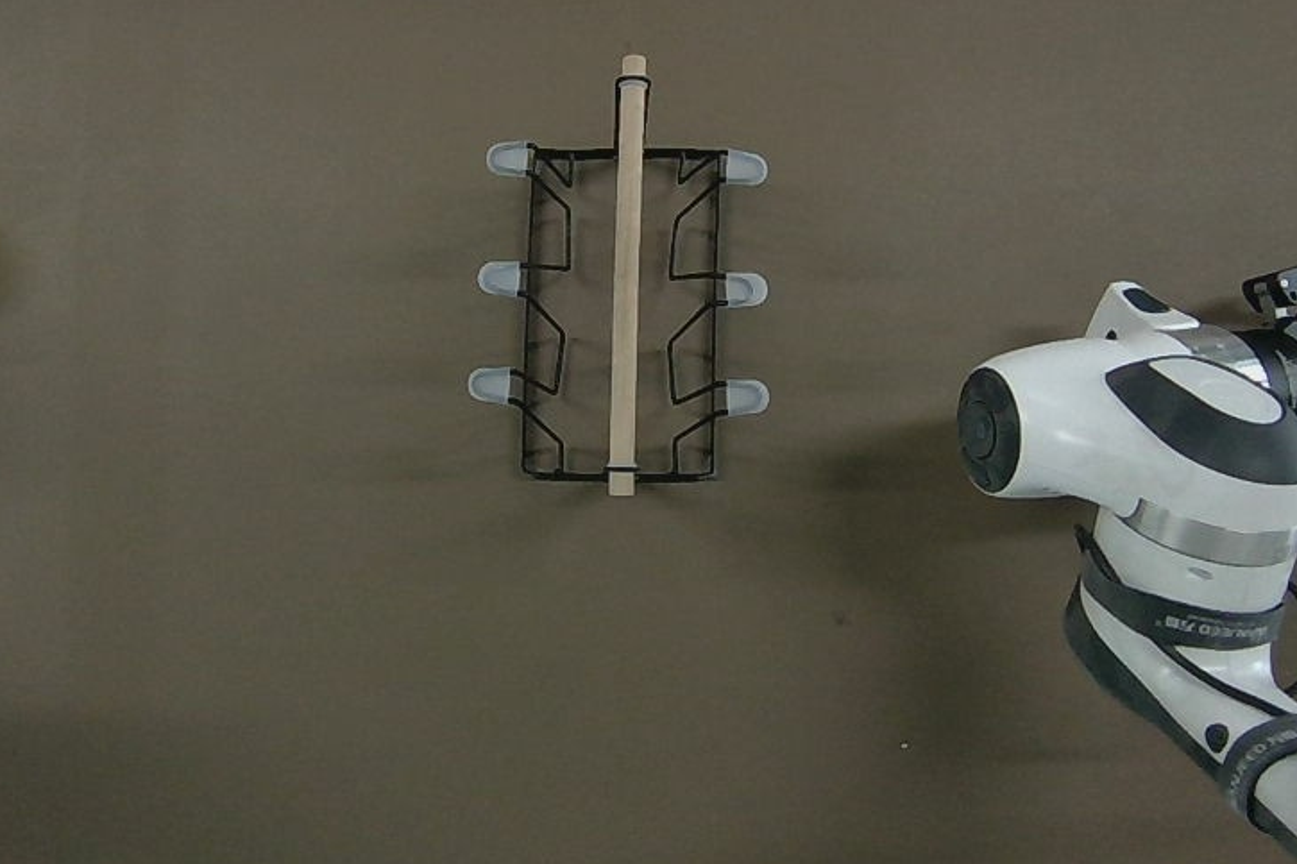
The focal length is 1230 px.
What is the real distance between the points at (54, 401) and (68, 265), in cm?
9.5
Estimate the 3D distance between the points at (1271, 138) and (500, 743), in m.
0.69
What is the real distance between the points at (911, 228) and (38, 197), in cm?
61.7
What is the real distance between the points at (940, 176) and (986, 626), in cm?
31.4
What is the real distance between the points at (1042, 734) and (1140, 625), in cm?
23.2
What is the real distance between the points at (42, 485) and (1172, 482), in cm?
71.0
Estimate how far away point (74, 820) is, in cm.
81.1
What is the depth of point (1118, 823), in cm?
81.6
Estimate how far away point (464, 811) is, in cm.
81.7
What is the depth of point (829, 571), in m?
0.84
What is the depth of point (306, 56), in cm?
88.2
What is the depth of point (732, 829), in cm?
81.5
